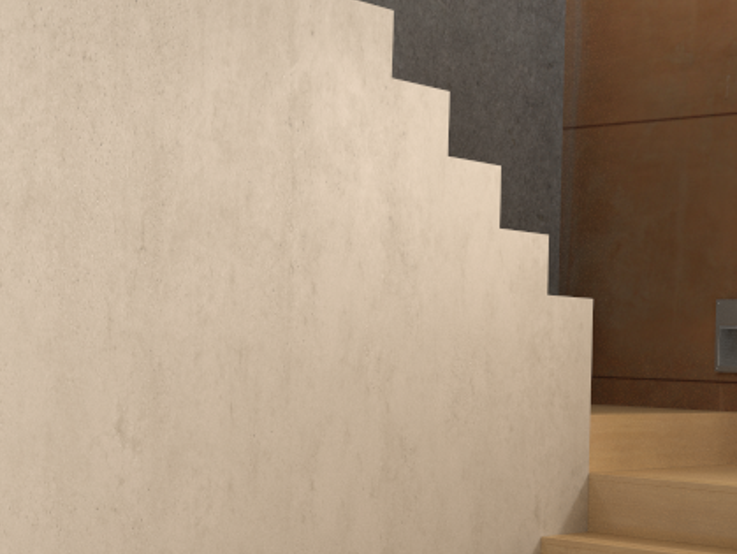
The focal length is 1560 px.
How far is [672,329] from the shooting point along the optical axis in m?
5.82

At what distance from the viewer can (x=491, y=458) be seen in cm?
447

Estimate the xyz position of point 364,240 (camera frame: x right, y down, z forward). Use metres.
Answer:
(-0.01, -0.10, 4.06)

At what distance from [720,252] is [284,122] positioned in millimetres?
2412

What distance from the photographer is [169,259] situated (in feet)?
11.6

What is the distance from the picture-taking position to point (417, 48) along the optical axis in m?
5.51

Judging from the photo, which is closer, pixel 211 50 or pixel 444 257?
pixel 211 50

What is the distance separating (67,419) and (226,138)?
794 millimetres

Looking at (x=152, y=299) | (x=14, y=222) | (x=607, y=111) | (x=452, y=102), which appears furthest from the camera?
(x=607, y=111)

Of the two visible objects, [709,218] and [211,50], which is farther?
[709,218]

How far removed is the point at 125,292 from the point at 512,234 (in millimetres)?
1478

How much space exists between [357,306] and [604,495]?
4.04 ft

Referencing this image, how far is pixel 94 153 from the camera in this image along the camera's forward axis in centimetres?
338

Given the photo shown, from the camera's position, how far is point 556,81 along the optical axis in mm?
6163

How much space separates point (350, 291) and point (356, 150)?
0.36 metres

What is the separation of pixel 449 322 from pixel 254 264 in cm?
78

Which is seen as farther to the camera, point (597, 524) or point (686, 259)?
point (686, 259)

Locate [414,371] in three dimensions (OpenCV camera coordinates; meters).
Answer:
(0.12, 0.26, 4.21)

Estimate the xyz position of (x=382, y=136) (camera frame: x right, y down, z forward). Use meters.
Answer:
(0.04, -0.37, 4.12)

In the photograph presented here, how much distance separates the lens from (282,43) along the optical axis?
3.83m

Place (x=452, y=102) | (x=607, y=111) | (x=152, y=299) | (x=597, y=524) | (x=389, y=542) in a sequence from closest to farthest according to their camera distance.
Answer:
1. (x=152, y=299)
2. (x=389, y=542)
3. (x=597, y=524)
4. (x=452, y=102)
5. (x=607, y=111)

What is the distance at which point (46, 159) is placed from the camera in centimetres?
328

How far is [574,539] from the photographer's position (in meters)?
4.63
